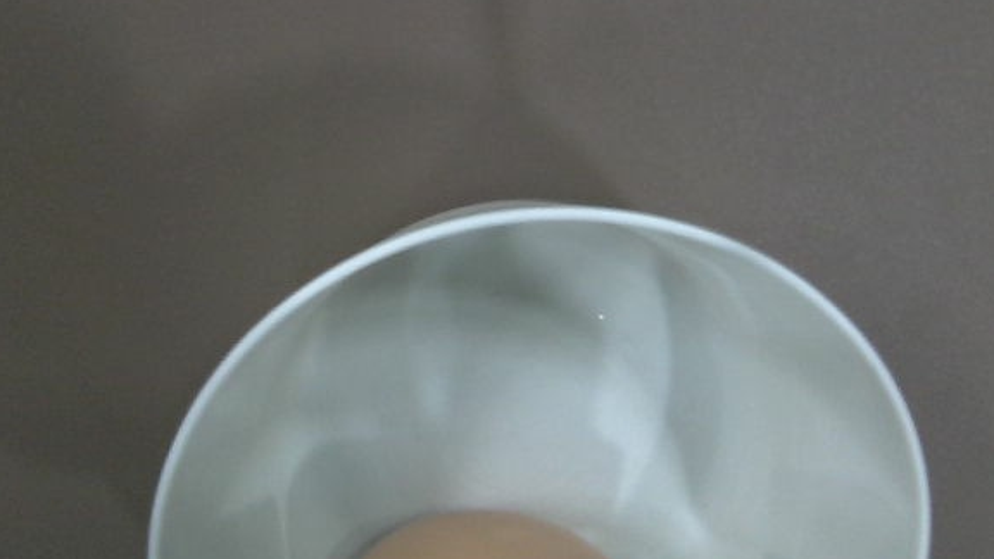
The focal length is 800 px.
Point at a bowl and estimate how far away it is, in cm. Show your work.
Position in the image: (257, 358)
Endpoints: (199, 393), (899, 393)
Apparent size = 899 - 199 = 700 px
True size ≈ 12.0 cm
Depth = focal length × true size / apparent size = 800 × 12.0 / 700 = 13.7 cm
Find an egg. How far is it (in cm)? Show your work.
Position in the image: (480, 556)
Endpoints: (371, 546), (591, 546)
Apparent size = 591 - 371 = 220 px
True size ≈ 4.2 cm
Depth = focal length × true size / apparent size = 800 × 4.2 / 220 = 15.3 cm
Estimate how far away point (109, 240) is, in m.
0.153
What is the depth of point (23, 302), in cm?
15.5
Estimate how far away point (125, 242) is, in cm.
15.4
